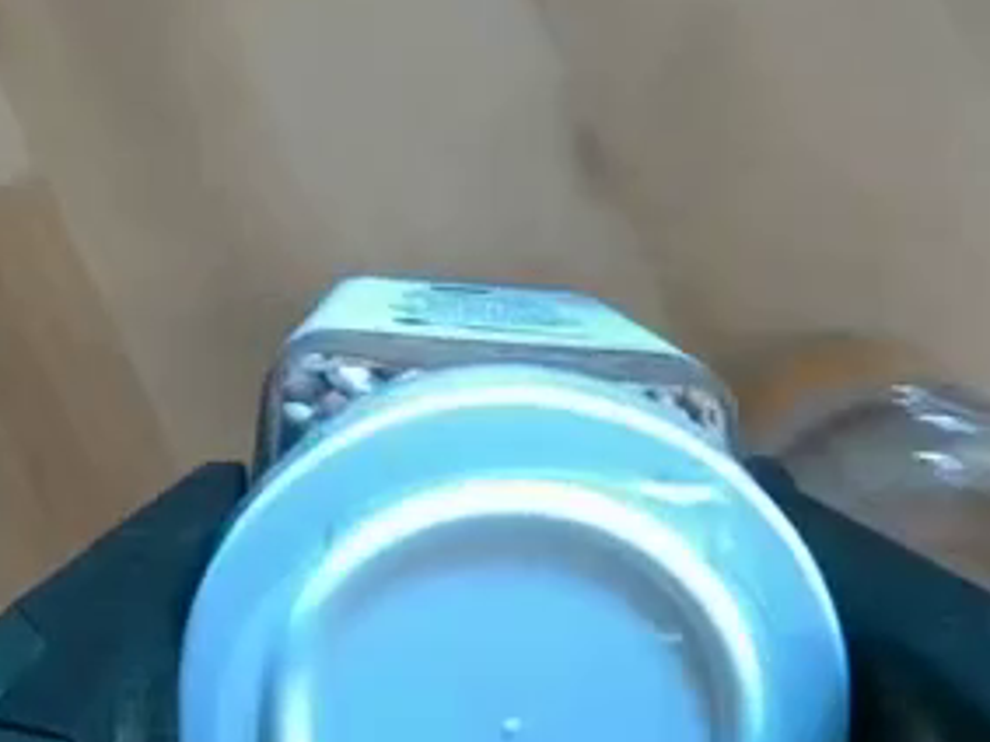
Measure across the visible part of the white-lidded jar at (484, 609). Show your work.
Real size ≈ 4.1 cm
Edges: (190, 609), (834, 609)
Size in pixels = 834 - 190 = 644 px
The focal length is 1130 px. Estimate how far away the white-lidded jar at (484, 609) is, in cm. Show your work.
Depth = focal length × real size / size in pixels = 1130 × 4.1 / 644 = 7.2 cm
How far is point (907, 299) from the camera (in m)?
0.176
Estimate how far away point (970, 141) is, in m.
0.171
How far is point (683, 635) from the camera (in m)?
0.071
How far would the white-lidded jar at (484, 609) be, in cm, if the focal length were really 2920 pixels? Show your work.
Depth = focal length × real size / size in pixels = 2920 × 4.1 / 644 = 18.6 cm
